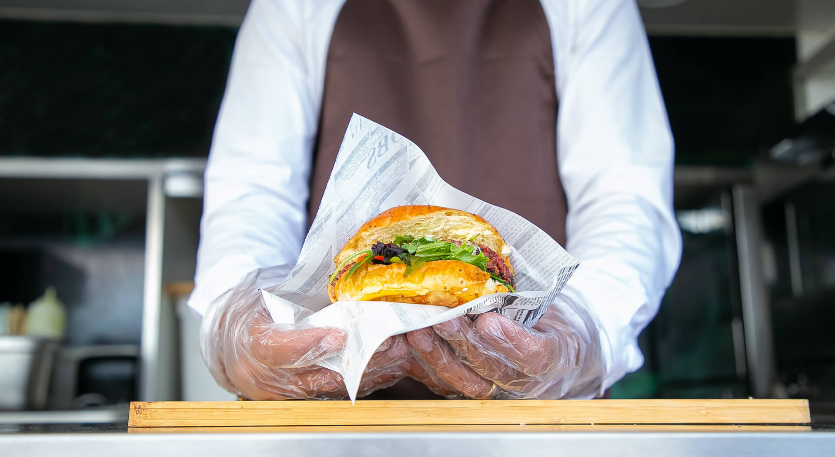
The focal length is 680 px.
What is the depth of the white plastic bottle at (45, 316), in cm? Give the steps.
Endpoints: (50, 285), (50, 339)
Physical size ≈ 20.3 cm
Size in pixels = 339 - 285 = 54 px
Depth = focal length × physical size / size in pixels = 680 × 20.3 / 54 = 255.6 cm
